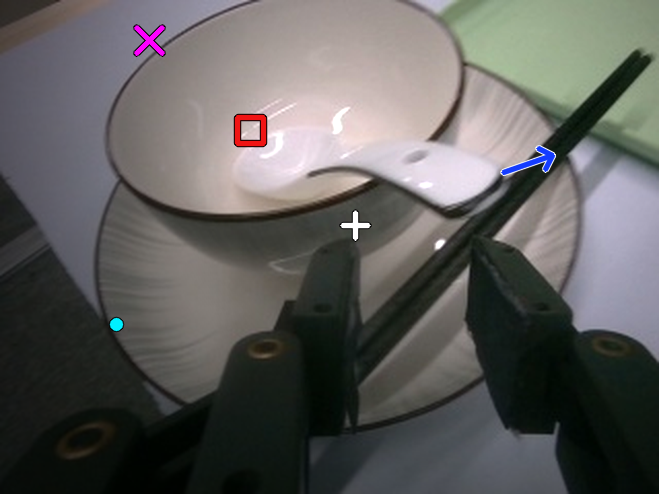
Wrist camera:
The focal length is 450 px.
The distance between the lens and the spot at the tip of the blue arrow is 0.153 metres.
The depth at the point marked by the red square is 0.191 metres.
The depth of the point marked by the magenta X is 0.317 metres.
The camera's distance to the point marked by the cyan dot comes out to 0.161 metres.
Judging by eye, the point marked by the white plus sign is 0.123 metres from the camera.
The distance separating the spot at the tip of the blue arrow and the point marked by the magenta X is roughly 0.282 metres.
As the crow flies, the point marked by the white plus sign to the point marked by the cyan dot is 0.095 metres.
